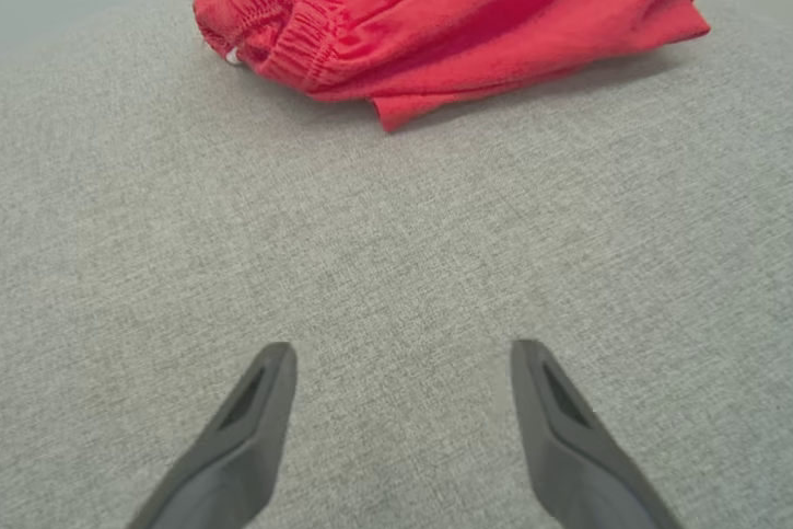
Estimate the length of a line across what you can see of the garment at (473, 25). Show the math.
Real size ≈ 19.9 cm
Edge pixels: (198, 25), (707, 25)
Size in pixels = 707 − 198 = 509 px
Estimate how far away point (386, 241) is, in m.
0.179
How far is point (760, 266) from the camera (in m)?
0.160
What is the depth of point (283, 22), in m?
0.211
